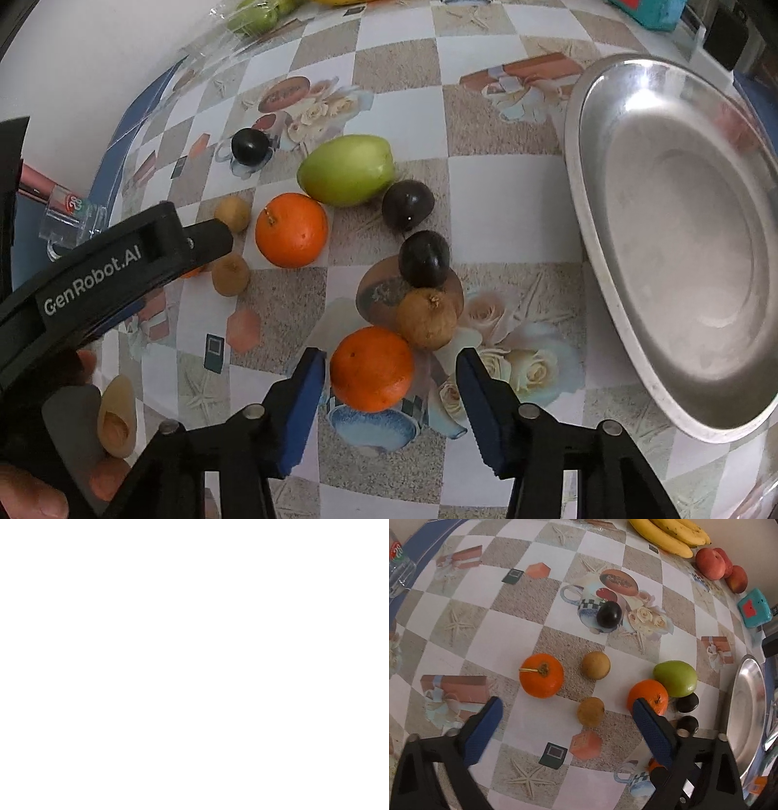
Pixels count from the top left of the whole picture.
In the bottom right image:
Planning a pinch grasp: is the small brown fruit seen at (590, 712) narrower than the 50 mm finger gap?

Yep.

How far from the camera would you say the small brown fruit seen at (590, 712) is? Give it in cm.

12.7 cm.

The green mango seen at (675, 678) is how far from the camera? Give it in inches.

5.0 in.

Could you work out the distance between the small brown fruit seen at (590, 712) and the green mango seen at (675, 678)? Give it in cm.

8.5 cm.

